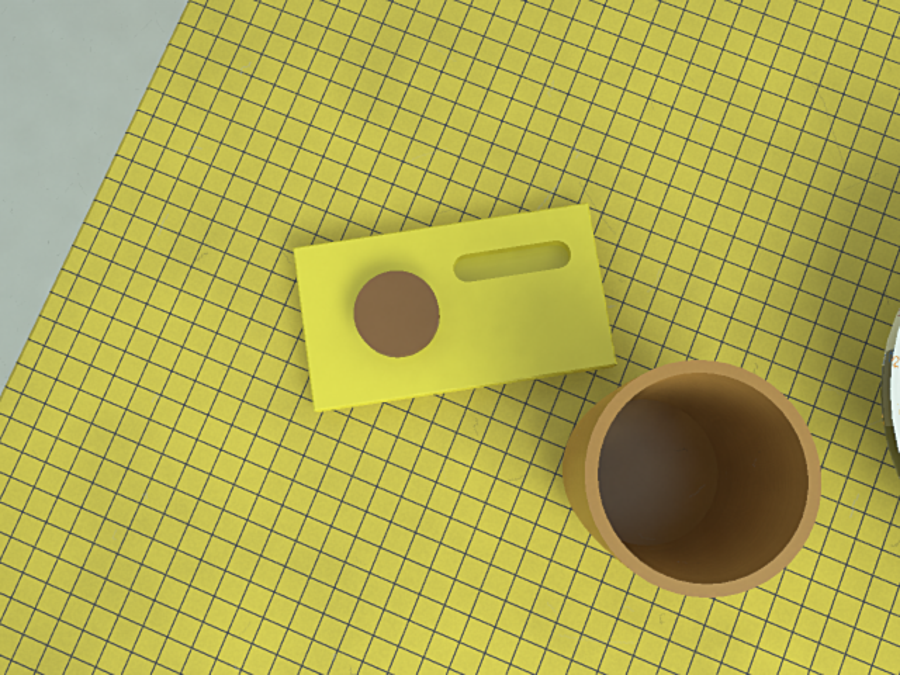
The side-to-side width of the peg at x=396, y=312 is 0.026 meters.
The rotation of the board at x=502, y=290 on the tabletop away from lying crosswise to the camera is 9 degrees.
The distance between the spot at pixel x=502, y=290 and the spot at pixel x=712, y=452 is 0.081 meters.
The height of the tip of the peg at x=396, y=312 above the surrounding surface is 0.007 meters.
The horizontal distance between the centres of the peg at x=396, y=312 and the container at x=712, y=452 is 0.090 meters.
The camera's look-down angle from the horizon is 82 degrees.
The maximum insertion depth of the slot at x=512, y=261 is 0.006 meters.
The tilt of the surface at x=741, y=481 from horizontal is 88 degrees.
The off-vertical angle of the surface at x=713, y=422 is 3 degrees.
